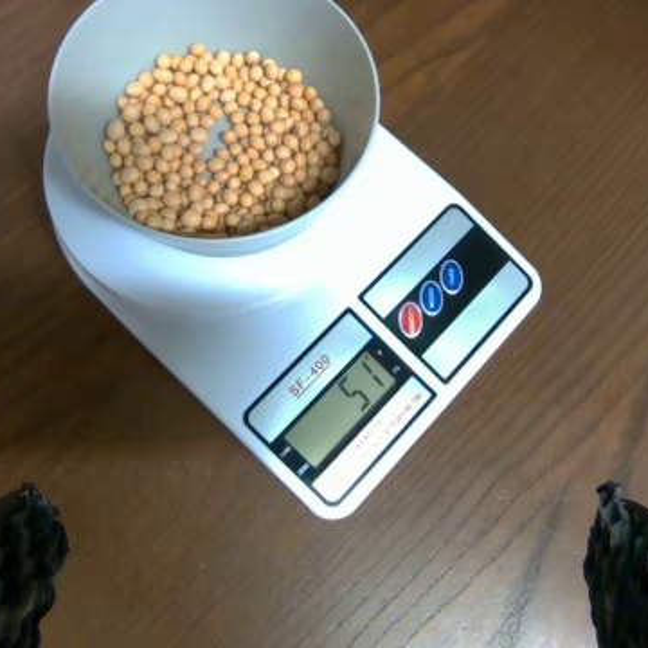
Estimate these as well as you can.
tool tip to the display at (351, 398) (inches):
6
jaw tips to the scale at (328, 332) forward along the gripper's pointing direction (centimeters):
16
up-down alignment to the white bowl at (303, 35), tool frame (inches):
3 up
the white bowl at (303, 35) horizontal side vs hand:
left
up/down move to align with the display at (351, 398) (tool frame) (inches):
3 down
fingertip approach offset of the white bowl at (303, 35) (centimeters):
20
